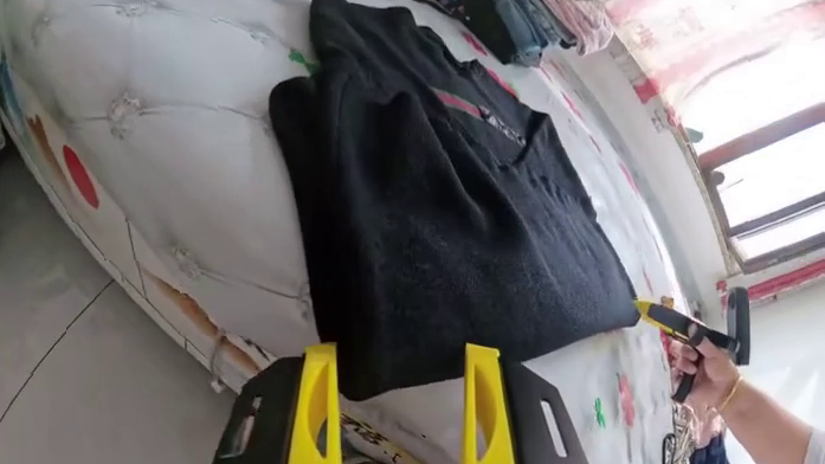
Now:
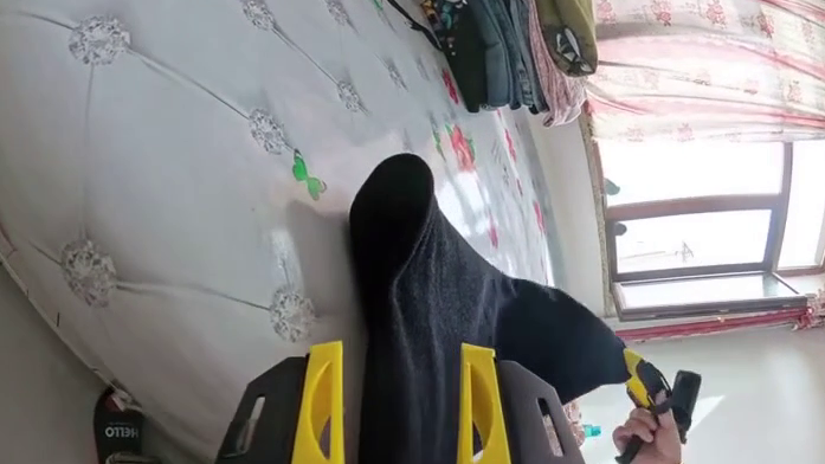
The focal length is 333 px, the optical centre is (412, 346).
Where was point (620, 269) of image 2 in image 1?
[732, 221]
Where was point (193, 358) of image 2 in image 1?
[190, 153]
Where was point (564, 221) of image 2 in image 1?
[658, 182]
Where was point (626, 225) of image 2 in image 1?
[722, 171]
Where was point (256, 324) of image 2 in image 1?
[248, 128]
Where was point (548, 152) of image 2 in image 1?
[617, 109]
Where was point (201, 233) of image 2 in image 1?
[206, 79]
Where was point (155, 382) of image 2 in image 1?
[166, 196]
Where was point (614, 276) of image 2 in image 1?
[728, 230]
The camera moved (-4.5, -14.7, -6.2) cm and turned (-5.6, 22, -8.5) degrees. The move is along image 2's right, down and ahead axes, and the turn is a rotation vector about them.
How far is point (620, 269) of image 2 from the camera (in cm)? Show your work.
In image 1: (732, 221)
Lens distortion: too large to triangulate
Estimated depth ≈ 225.8 cm
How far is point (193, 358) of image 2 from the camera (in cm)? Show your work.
In image 1: (190, 153)
Lens distortion: too large to triangulate
Estimated depth ≈ 14.1 cm
